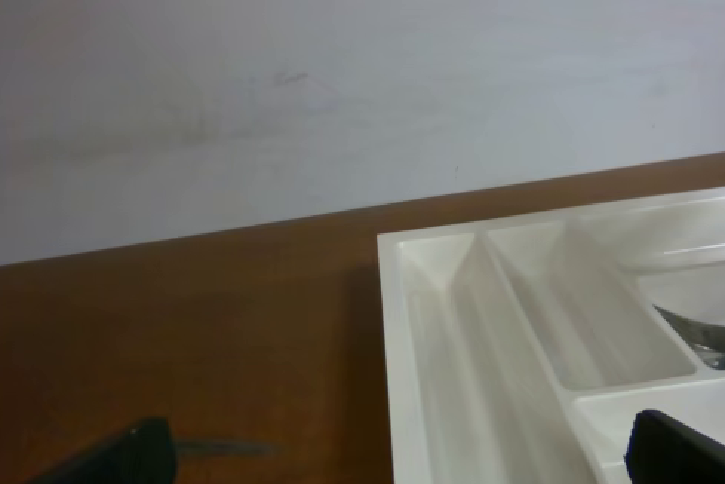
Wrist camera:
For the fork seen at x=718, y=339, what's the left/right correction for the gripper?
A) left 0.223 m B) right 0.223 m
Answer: B) right 0.223 m
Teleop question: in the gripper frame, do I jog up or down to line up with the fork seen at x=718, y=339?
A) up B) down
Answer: B) down
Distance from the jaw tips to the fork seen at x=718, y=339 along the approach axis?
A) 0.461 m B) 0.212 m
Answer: B) 0.212 m
